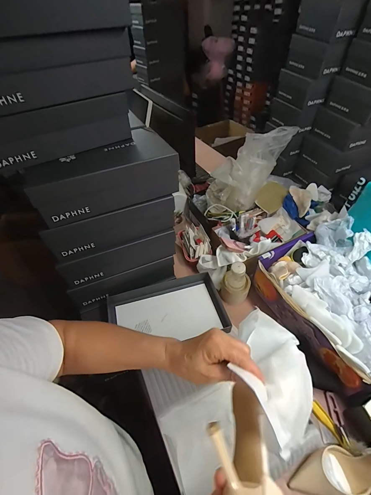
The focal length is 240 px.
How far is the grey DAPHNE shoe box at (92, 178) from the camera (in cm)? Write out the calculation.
Opposite edges: (29, 198), (178, 155)
True span ≈ 34.9 cm
Apparent span = sqrt((178 - 29)^2 + (198 - 155)^2) = 155 px
Depth = focal length * true span / apparent span = 240 * 34.9 / 155 = 54.0 cm
